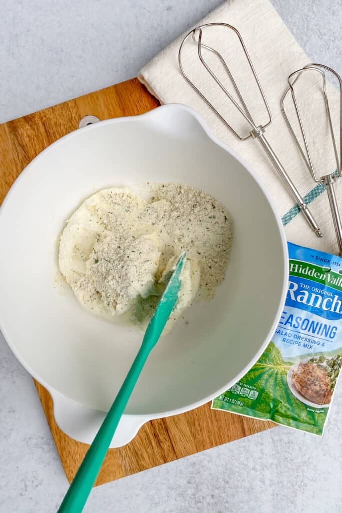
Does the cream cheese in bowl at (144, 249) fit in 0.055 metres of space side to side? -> nope
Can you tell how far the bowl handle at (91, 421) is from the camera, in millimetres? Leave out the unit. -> 441
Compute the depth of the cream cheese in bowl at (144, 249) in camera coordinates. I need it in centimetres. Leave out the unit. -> 47.8
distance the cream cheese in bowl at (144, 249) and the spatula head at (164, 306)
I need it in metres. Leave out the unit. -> 0.048
